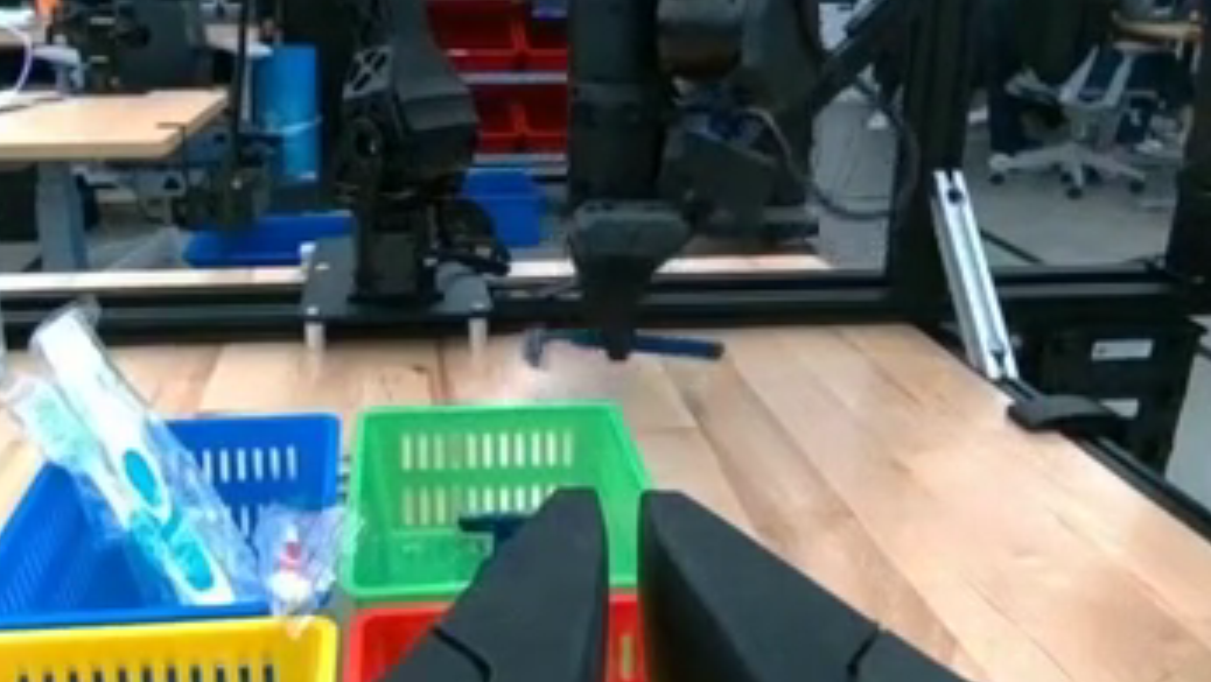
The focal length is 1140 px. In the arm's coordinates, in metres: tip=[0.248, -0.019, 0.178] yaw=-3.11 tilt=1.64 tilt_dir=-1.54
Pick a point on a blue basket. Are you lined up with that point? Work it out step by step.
Blue basket: at (57, 582)
Going straight down, the gripper lands: below the picture
Offset right in the picture ≈ -0.167 m
Offset up in the picture ≈ 0.250 m
Picture right, in the arm's axes = (cos(yaw), sin(yaw)) = (cos(-3.11), sin(-3.11)) = (-1.000, -0.032)
Picture up, in the arm's axes = (-sin(yaw), cos(yaw)) = (0.032, -1.000)
Move = offset right · picture right + offset up · picture up = -0.167 · (-1.000, -0.032) + 0.250 · (0.032, -1.000) = (0.175, -0.245) m
New position = tip + move = (0.248, -0.019) + (0.175, -0.245) = (0.423, -0.264) m
Length of the move = √(0.175² + (-0.245)²) = 0.301 m
Lined up (within 0.02 m)? 0.301 ≥ 0.02, so no
